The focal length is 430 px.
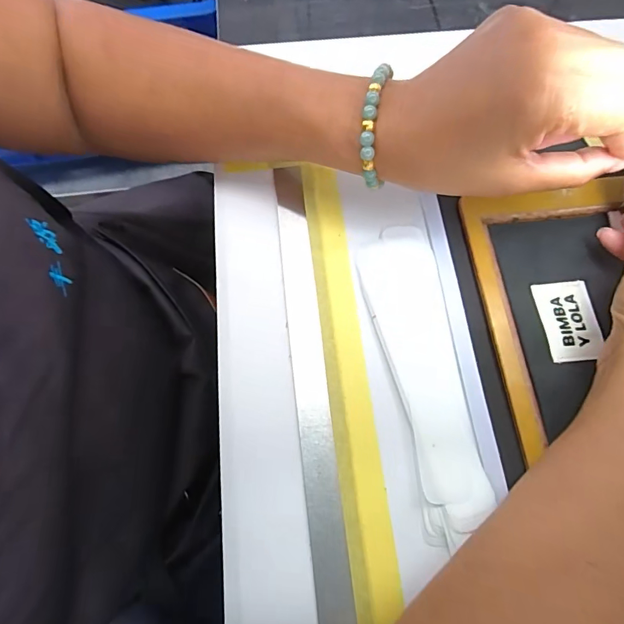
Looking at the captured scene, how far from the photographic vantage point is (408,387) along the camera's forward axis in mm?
244

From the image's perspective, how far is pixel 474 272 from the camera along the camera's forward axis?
271 mm

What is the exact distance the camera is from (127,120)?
26.4 centimetres

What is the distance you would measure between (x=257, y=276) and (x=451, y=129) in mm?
137

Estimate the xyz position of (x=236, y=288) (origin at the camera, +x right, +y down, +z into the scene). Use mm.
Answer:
(-47, -15, 269)

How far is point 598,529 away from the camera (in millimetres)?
163

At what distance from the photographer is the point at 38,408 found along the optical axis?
0.564 feet

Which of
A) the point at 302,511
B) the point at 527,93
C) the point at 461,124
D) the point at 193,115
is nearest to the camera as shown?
the point at 527,93

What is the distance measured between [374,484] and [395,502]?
14 mm

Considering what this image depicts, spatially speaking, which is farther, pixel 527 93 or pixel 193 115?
pixel 193 115

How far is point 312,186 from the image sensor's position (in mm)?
295

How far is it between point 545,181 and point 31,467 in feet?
0.863

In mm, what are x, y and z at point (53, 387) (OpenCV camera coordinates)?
(-111, 32, 184)

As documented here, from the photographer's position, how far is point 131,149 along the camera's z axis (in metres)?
0.292

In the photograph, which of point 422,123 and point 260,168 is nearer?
point 422,123

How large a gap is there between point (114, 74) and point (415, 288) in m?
0.220

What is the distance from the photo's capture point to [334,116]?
0.229 m

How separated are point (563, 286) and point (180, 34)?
0.277 meters

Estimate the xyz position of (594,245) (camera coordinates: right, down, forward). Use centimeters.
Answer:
(18.2, -4.3, 27.7)

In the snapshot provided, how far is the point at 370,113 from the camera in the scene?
222 millimetres

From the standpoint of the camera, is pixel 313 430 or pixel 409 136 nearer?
pixel 409 136

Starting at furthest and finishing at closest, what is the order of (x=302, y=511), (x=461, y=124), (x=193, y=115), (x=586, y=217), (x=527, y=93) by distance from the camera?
(x=586, y=217)
(x=193, y=115)
(x=302, y=511)
(x=461, y=124)
(x=527, y=93)

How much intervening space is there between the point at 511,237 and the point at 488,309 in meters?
0.054
